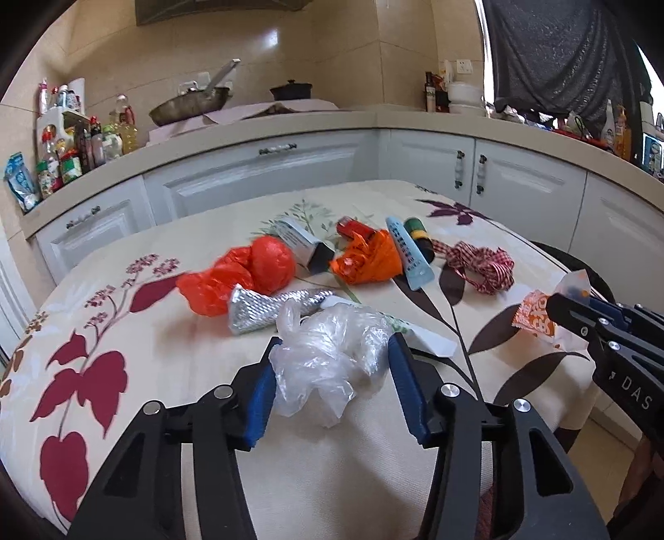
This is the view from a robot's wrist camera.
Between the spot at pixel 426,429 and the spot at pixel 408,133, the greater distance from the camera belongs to the spot at pixel 408,133.
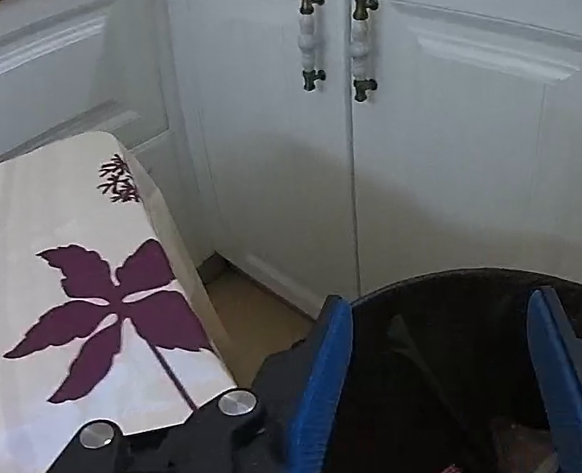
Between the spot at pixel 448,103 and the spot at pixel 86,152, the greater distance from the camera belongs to the spot at pixel 448,103.
